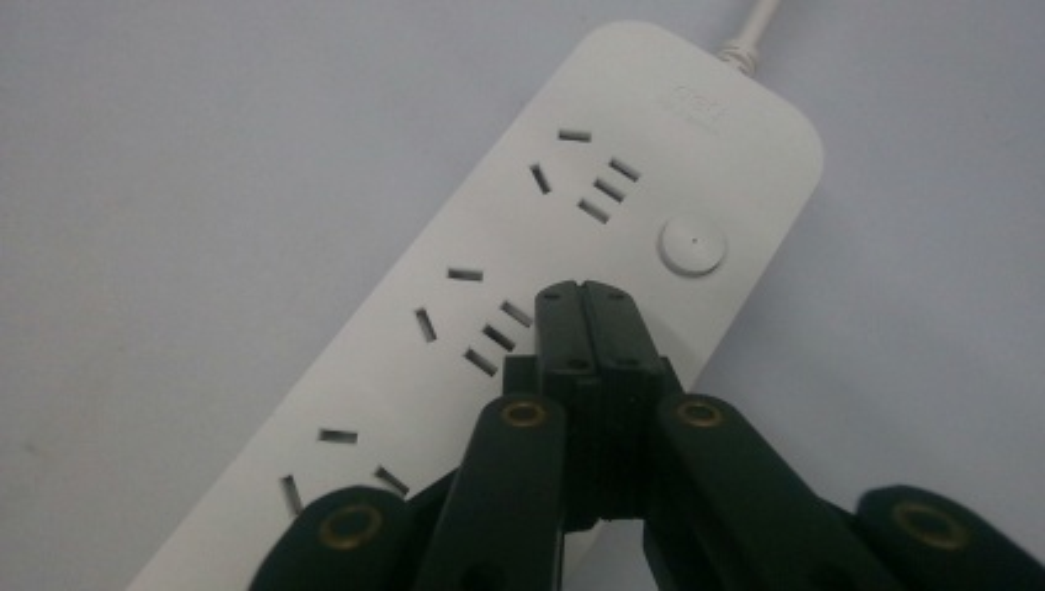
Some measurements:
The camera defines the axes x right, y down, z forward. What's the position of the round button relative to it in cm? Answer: [3.7, -1.0, 11.7]
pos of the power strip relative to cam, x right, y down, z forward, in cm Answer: [2.8, -2.6, 12.3]
